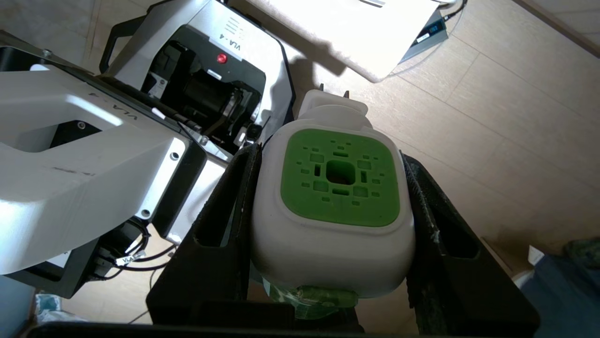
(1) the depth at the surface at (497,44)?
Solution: 1.104 m
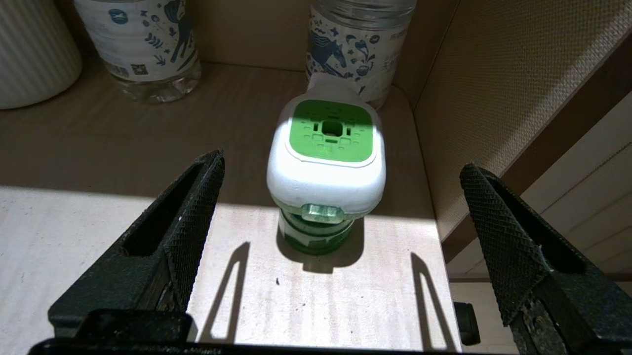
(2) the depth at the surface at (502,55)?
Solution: 0.159 m
